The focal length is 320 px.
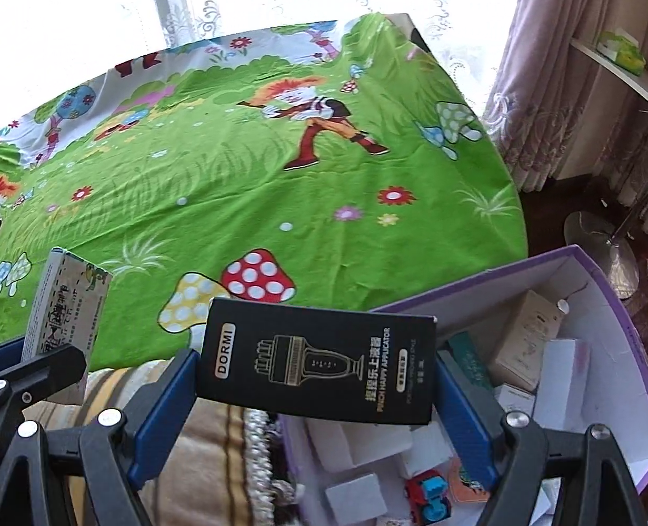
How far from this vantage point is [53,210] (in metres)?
0.332

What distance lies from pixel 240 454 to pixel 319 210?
0.694 ft

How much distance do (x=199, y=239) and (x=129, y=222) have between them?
0.322 feet

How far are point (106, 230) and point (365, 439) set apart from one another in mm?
335

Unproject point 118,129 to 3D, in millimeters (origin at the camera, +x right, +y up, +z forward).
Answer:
(-355, 234, 446)

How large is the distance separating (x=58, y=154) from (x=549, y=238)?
146.1 cm

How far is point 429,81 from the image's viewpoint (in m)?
0.329

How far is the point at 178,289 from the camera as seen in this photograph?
0.252 metres

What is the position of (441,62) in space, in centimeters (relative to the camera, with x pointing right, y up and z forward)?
(36.5, 61.5, 81.0)

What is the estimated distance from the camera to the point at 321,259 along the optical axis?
261mm

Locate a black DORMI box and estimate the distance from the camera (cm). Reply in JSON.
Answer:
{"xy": [318, 362], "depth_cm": 10.3}

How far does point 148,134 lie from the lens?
16.15 inches

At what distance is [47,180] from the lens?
385 millimetres

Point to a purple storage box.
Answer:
(632, 338)

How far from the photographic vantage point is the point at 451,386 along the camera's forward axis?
0.090 metres

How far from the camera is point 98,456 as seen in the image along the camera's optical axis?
0.051m

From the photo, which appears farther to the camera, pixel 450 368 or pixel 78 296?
pixel 78 296

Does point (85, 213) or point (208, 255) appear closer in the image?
point (208, 255)

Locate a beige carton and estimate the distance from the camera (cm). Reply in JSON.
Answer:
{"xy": [526, 341], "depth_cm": 26.0}

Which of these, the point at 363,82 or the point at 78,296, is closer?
the point at 78,296
